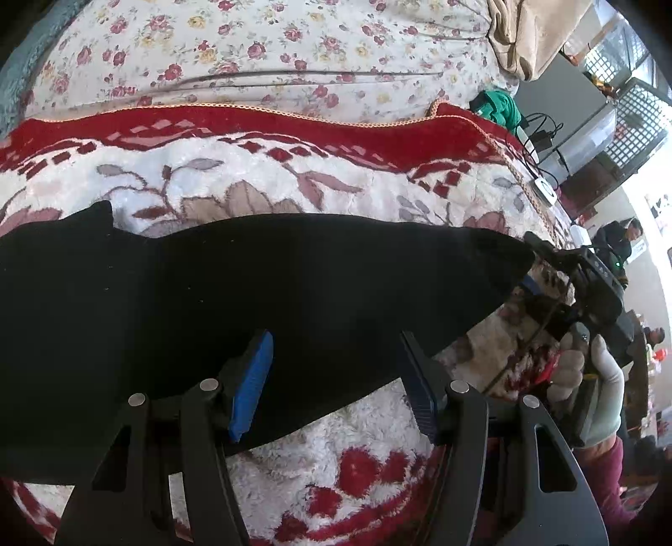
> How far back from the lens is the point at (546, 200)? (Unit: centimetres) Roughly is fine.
35
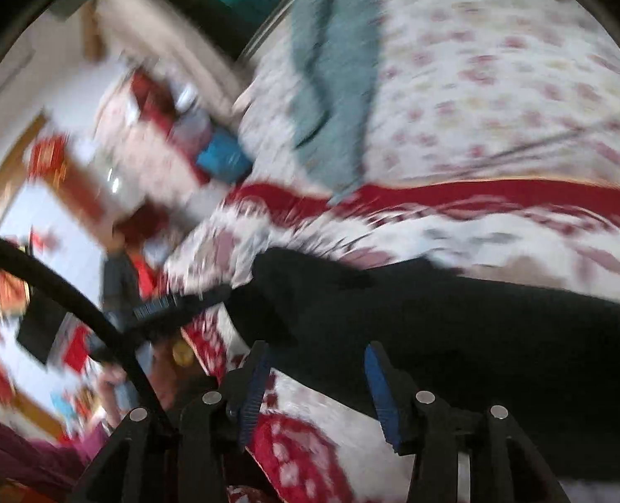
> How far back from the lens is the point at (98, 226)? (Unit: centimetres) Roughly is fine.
146
